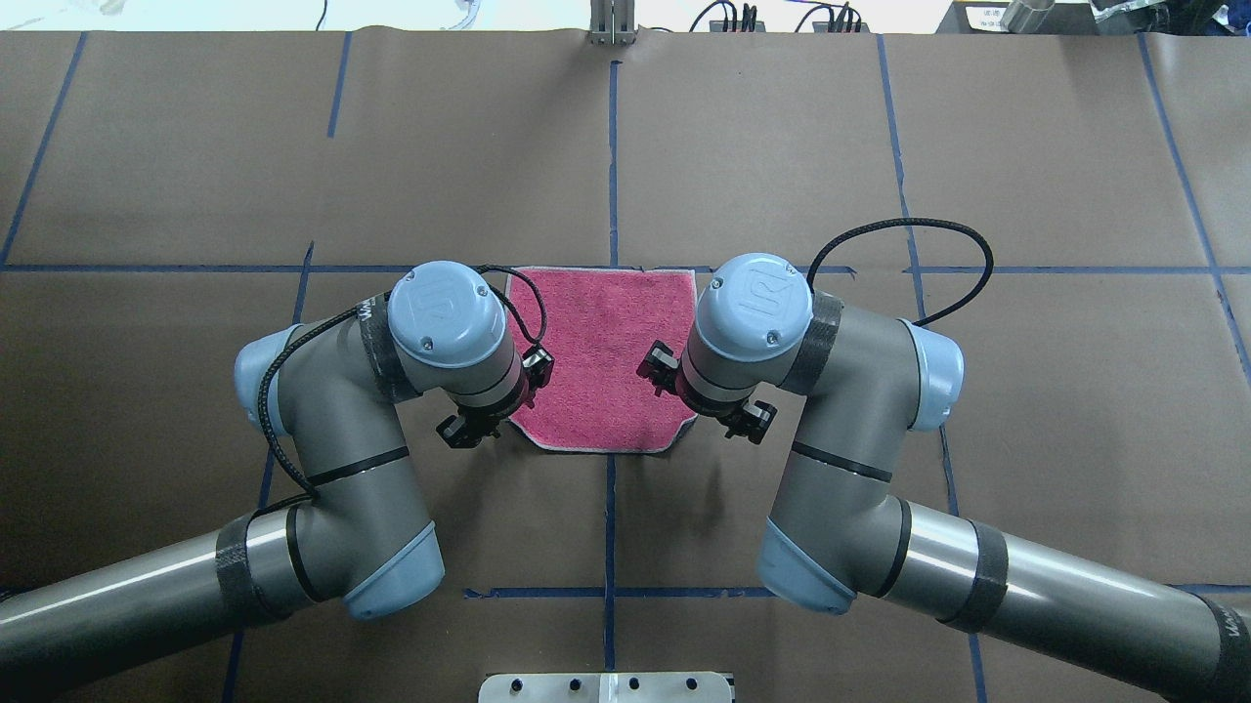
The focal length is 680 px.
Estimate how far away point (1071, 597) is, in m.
0.465
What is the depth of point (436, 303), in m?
0.483
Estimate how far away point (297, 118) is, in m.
0.980
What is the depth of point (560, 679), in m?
0.712
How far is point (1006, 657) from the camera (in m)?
0.737
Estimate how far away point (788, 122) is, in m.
0.983
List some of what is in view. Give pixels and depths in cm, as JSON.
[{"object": "aluminium frame post", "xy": [612, 21], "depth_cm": 99.1}]
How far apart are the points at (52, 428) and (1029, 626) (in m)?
1.030
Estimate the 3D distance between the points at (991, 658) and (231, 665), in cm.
81.5
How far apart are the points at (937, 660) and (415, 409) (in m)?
0.651
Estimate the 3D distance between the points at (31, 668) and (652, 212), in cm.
75.5
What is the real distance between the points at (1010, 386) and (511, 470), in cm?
61.9
